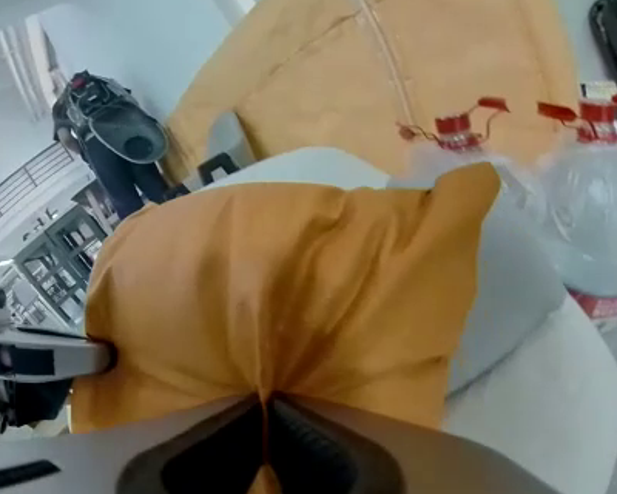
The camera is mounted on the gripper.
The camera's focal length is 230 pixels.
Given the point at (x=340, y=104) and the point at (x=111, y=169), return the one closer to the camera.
the point at (x=340, y=104)
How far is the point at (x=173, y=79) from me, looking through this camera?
approximately 947 mm
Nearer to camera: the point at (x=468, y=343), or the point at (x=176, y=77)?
the point at (x=468, y=343)
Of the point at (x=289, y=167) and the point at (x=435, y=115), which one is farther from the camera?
the point at (x=435, y=115)
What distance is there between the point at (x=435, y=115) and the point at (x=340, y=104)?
approximately 266 mm
